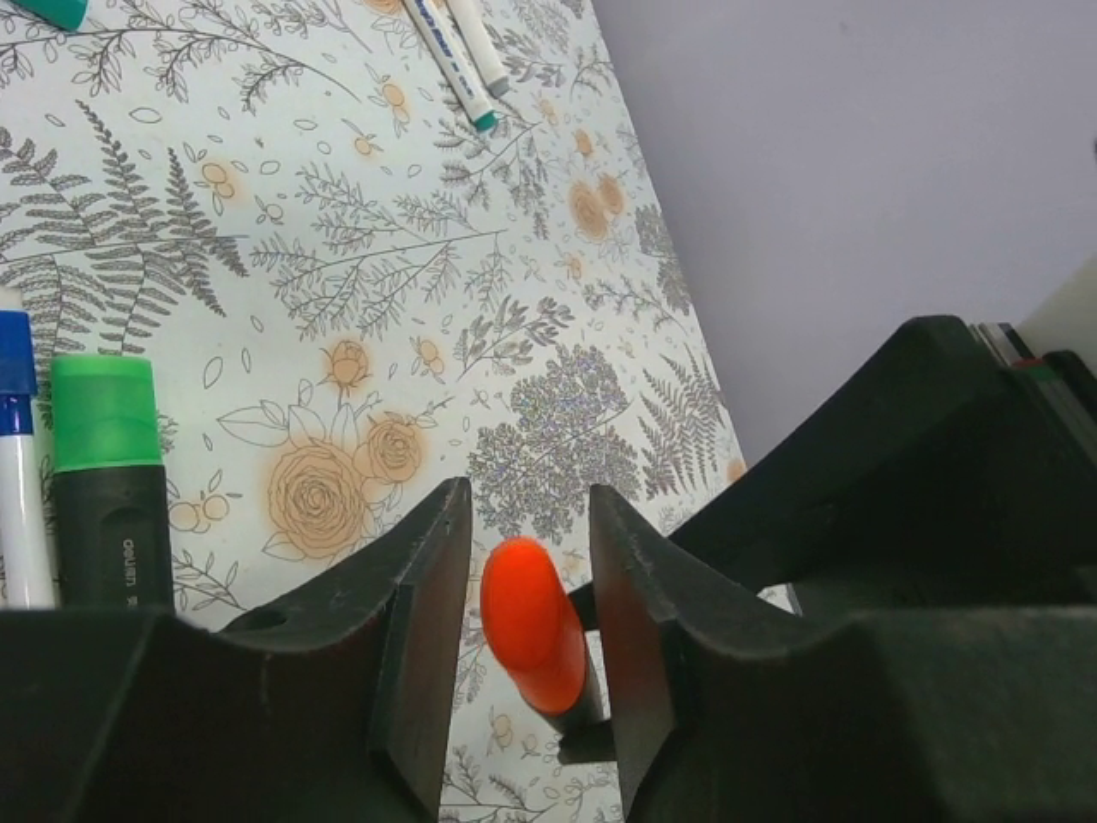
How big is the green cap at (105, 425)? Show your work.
True span ≈ 3.1 cm
Endpoints: (102, 355), (108, 465)
Span in the image = √((108 - 102)² + (465 - 355)²) = 110 px
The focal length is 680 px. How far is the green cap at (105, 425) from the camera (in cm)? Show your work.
Distance from the camera = focal length · true span / span in the image = 680 · 3.1 / 110 = 19.2 cm
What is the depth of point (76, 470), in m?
0.18
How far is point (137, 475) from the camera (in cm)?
18.7
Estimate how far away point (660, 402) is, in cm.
45.6
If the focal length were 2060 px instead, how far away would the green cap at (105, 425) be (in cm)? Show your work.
Distance from the camera = focal length · true span / span in the image = 2060 · 3.1 / 110 = 58.1 cm
